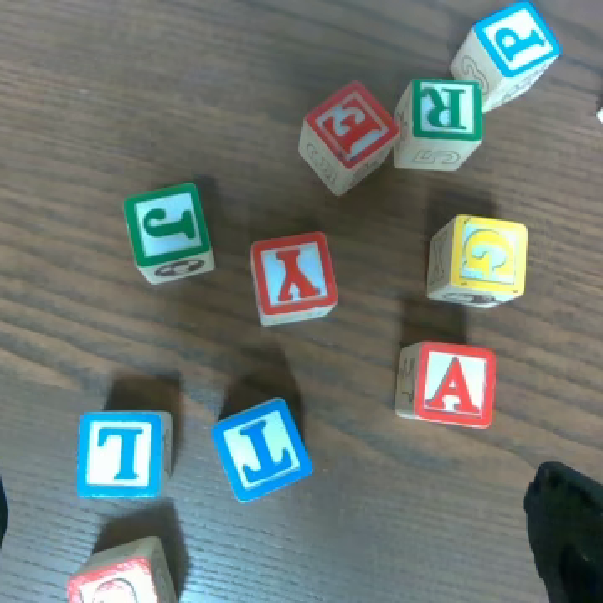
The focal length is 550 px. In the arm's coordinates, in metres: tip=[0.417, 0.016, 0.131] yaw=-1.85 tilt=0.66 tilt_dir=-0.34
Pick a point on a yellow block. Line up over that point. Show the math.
Yellow block: pixel (478, 260)
Where the gripper would land: (244, 452)
Gap right in the image ~ 0.092 m
Gap up in the image ~ 0.074 m
Image right, in the arm's axes = (cos(yaw), sin(yaw)) = (cos(-1.85), sin(-1.85)) = (-0.276, -0.961)
Image up, in the arm's axes = (-sin(yaw), cos(yaw)) = (0.961, -0.276)
Move = gap right * image right + gap up * image up = 0.092 * (-0.276, -0.961) + 0.074 * (0.961, -0.276) = (0.046, -0.109) m
Goal = tip + move = (0.417, 0.016) + (0.046, -0.109) = (0.463, -0.093) m
Length of the move = sqrt(0.046**2 + (-0.109)**2) = 0.118 m
Lined up before moving (within 0.02 m)? 0.118 >= 0.02, so no
